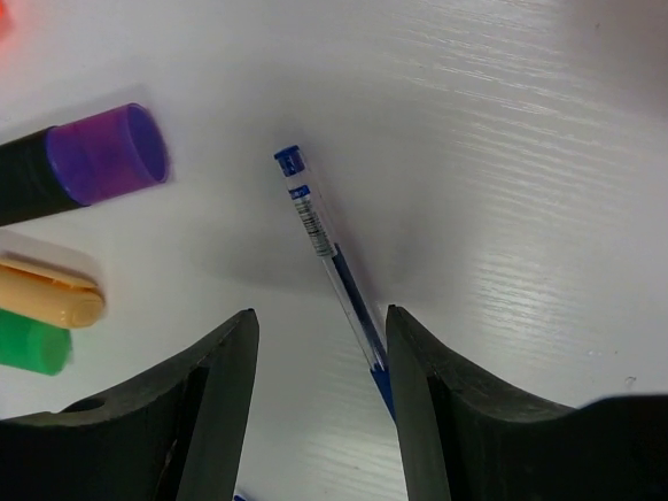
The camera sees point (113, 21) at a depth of 14.4 centimetres.
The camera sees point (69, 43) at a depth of 14.9 centimetres.
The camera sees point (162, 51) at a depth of 14.5 centimetres.
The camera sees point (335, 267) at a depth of 16.1 centimetres.
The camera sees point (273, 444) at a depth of 20.3 centimetres.
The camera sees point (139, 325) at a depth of 19.0 centimetres.
